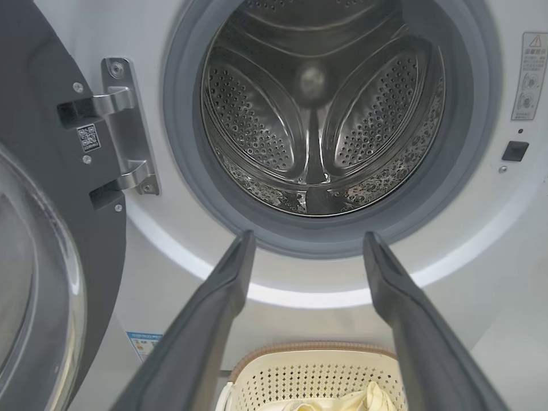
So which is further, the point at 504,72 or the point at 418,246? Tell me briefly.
The point at 418,246, I'd say.
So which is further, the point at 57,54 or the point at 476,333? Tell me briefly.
The point at 476,333, I'd say.
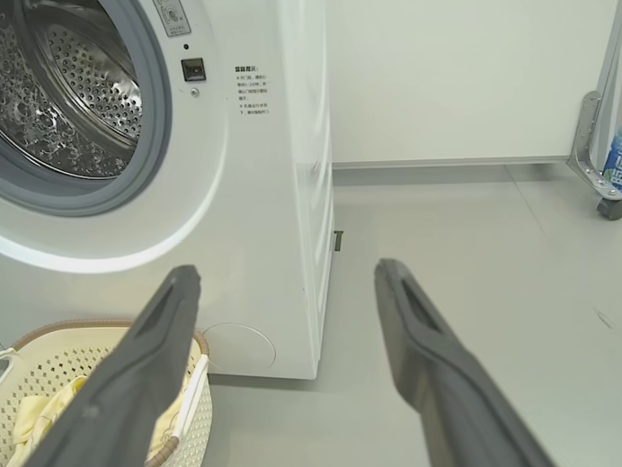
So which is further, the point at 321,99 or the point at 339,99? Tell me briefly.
The point at 339,99, I'd say.
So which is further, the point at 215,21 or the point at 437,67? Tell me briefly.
The point at 437,67, I'd say.
